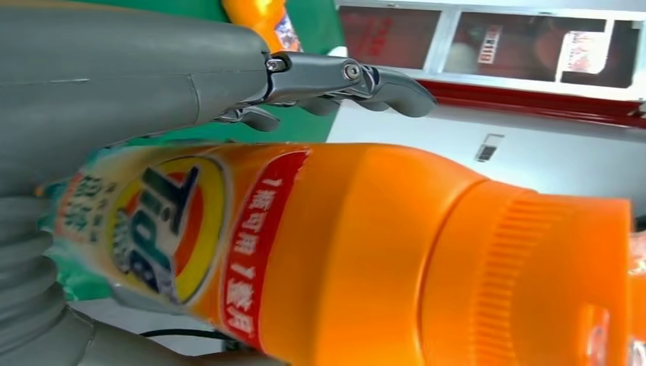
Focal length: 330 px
What distance is point (243, 20) from the camera at? -> 0.393 metres.
